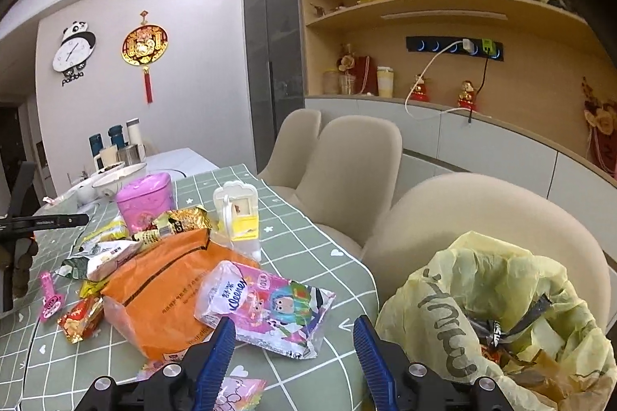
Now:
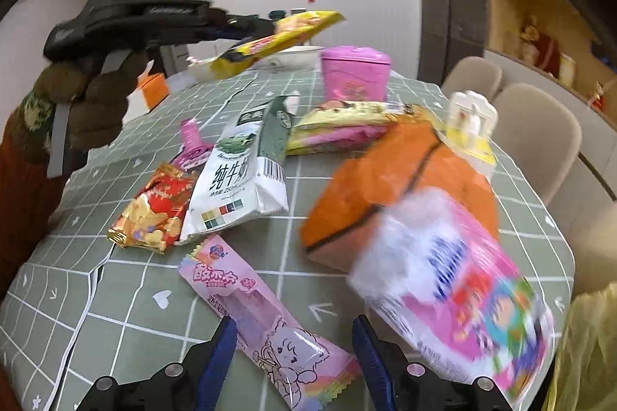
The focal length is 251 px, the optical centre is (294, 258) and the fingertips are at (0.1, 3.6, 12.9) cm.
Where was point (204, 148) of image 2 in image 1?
[55, 298]
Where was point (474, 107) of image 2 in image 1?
[226, 199]
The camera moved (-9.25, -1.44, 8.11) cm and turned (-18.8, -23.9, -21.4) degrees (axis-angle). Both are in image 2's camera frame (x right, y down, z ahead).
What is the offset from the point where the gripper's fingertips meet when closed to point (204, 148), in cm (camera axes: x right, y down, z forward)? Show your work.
In image 1: (55, 298)
Lens distortion: too large to triangulate
Depth by eye ≈ 22.3 cm
Right of the camera ≈ -8.9 cm
Down from the camera ≈ -11.0 cm
From the fingertips = (right, down, depth) - fingertips = (-8.9, -11.0, 22.3) - (0.1, 3.6, 12.9) = (-9.0, -14.6, 9.4) cm
Between the fingers? no
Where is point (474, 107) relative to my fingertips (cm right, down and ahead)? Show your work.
In image 1: (226, 199)
Lens distortion: too large to triangulate
Depth by eye ≈ 15.7 cm
Right of the camera ≈ 16.9 cm
Down from the camera ≈ -14.2 cm
From the fingertips = (right, down, depth) - fingertips = (16.9, -14.2, 15.7) - (0.1, 3.6, 12.9) = (16.8, -17.8, 2.8) cm
Between the fingers? no
